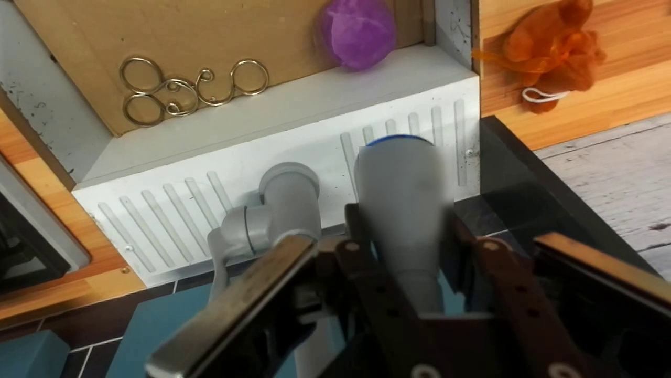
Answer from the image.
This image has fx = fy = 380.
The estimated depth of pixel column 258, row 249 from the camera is 27.6 centimetres.
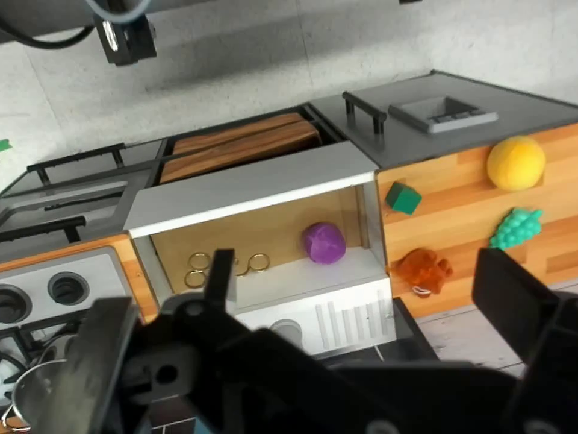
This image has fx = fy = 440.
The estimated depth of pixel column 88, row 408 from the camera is 7.9 centimetres.
